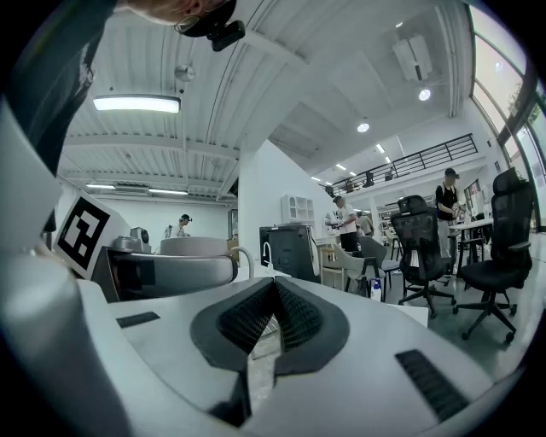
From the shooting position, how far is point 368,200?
506.3 centimetres

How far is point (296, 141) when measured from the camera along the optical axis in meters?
6.142

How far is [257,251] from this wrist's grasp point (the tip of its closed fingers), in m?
1.761

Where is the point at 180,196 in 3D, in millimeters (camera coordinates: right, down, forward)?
(-3508, -709, 4221)

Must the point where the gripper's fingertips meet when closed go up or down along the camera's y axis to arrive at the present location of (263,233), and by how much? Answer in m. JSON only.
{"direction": "down", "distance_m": 0.250}

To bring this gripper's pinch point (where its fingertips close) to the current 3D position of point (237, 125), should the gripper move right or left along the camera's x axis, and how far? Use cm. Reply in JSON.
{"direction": "left", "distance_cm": 57.4}

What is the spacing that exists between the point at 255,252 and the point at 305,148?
6751 mm

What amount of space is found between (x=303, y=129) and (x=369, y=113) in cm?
300.1

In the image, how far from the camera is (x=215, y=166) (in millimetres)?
2902

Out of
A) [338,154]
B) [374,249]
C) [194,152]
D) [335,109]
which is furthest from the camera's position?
[338,154]

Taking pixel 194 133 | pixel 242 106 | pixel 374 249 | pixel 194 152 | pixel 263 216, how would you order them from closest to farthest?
pixel 374 249 < pixel 242 106 < pixel 194 133 < pixel 194 152 < pixel 263 216

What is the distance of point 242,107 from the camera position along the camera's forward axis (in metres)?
1.459

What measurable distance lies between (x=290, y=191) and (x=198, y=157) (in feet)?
8.119

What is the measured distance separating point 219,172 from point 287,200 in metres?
1.980

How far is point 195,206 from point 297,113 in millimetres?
5493

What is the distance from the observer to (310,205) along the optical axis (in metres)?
3.606

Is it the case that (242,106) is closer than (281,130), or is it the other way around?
(242,106)

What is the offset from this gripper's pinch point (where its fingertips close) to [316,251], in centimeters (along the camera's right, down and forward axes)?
(66.6, 49.6, 178.8)

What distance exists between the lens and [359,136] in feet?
15.884

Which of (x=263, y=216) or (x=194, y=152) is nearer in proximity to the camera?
(x=194, y=152)

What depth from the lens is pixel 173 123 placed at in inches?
57.88

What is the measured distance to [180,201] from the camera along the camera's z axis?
4.157m

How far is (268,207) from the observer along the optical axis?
9.995ft

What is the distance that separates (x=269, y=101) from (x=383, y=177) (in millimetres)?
5668

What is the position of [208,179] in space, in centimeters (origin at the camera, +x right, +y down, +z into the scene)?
(-196.3, -108.1, 357.7)

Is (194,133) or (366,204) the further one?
(366,204)

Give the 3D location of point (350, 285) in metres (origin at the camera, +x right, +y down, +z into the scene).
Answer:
(1.088, 0.999, 1.563)
